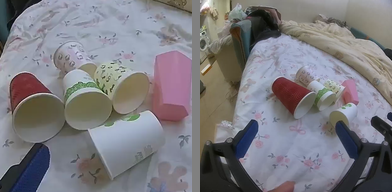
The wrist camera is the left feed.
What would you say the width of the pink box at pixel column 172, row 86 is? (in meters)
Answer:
Approx. 0.058 m.
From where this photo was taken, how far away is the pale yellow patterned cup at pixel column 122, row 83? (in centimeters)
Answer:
Approx. 26.6 cm.
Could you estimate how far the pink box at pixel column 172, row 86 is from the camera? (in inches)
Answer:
Approx. 10.5 in.
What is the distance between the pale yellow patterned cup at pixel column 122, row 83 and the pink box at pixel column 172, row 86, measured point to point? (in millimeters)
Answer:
Approx. 71 mm.
